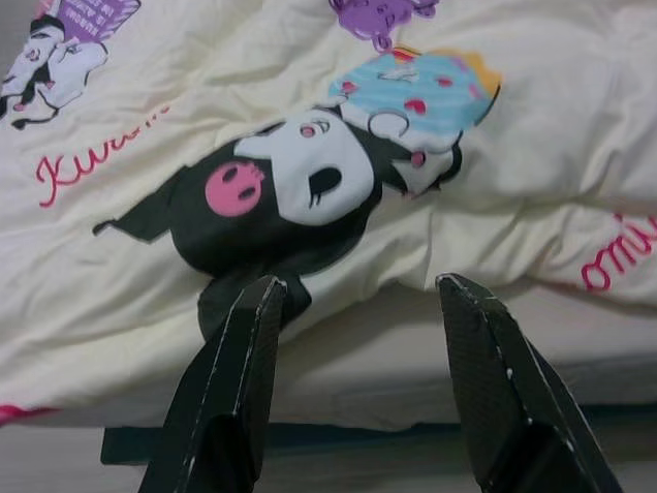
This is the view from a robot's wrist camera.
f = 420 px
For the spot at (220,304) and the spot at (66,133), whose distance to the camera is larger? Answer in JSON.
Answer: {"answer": "spot at (66,133)"}
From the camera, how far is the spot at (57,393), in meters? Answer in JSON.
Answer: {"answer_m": 0.248}
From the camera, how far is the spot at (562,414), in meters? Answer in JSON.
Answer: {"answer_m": 0.066}
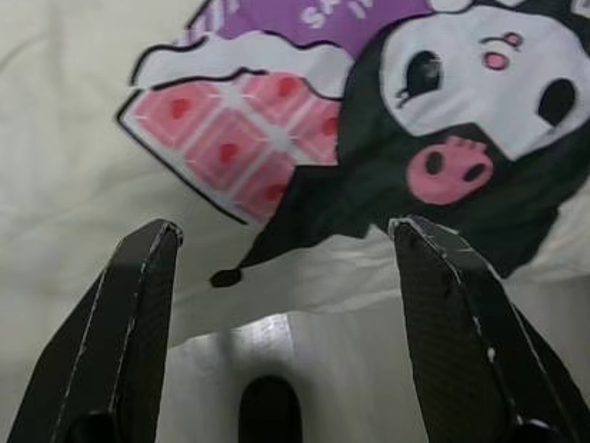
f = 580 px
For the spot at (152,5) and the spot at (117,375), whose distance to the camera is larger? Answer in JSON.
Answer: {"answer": "spot at (152,5)"}
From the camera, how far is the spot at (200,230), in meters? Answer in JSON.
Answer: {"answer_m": 0.274}
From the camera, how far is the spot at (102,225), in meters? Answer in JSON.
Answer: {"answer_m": 0.263}
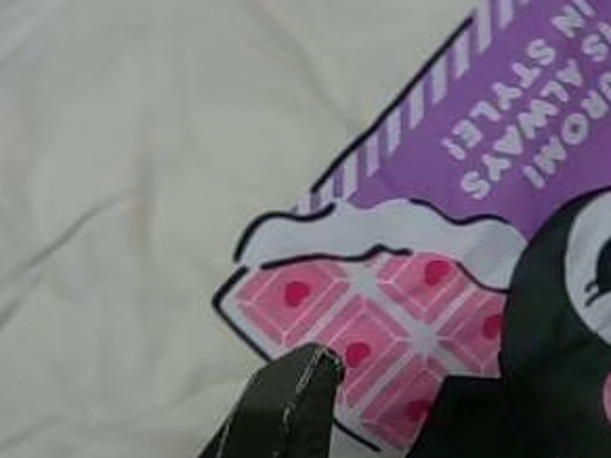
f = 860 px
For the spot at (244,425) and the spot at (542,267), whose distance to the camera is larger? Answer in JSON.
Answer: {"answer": "spot at (542,267)"}
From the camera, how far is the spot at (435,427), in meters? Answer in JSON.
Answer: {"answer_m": 0.290}
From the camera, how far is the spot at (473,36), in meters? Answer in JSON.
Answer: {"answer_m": 0.297}
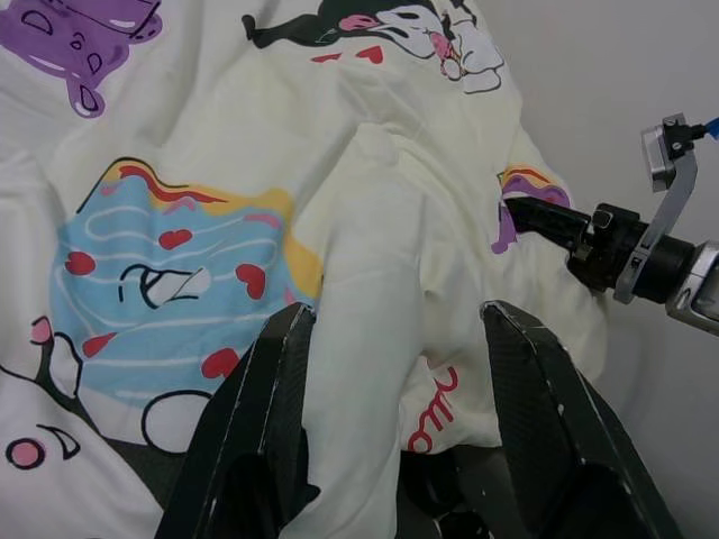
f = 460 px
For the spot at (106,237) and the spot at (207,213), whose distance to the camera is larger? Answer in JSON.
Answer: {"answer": "spot at (207,213)"}
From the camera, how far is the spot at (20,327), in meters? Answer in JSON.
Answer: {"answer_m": 0.159}
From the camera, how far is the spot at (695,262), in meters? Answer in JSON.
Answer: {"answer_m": 0.306}
